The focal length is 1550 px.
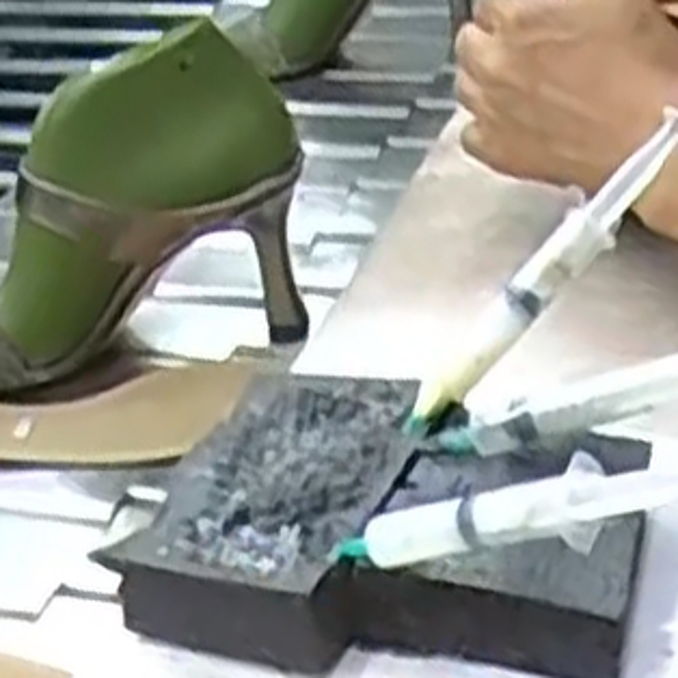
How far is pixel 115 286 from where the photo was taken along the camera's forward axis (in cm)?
76.2

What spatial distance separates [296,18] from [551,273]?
1.964ft

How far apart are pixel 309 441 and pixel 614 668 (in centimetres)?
14.7

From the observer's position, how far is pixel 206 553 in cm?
50.8

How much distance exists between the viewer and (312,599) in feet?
1.576

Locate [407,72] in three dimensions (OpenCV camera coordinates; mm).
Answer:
(49, -188, 1110)

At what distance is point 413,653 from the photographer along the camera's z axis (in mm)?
498

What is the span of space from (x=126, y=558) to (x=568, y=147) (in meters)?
0.298

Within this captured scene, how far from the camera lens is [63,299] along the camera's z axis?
0.756m

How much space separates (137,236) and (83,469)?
4.47 inches

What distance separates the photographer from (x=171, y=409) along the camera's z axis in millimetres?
739

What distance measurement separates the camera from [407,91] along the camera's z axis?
1.077 metres

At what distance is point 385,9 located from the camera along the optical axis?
124.6cm

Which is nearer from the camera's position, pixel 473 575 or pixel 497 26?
pixel 473 575

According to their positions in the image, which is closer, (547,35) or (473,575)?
(473,575)

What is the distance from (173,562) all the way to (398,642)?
0.255 feet

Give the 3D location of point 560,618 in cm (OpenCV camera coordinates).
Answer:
(6.8, 8.6, 47.0)

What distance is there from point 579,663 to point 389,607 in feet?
0.208

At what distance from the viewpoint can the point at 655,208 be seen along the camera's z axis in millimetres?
657

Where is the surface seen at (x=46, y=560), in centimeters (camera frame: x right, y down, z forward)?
(-13.2, 10.0, 70.1)
